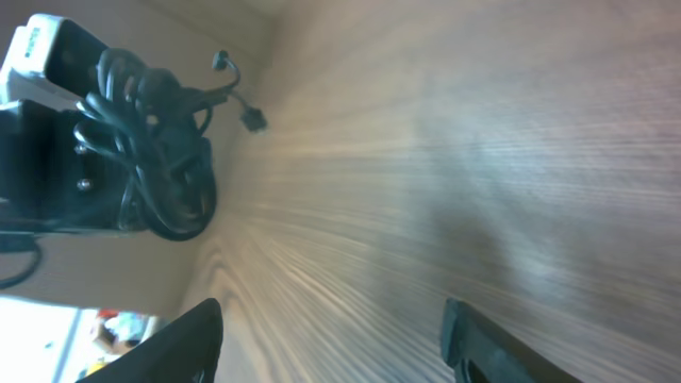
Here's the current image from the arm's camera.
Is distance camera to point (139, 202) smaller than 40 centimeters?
yes

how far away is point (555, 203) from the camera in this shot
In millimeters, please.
179 millimeters

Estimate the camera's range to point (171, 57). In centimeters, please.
77.9 centimeters

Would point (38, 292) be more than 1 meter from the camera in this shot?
no

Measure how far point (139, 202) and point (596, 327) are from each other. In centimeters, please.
23.0 centimeters

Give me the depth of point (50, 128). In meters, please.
0.185 meters

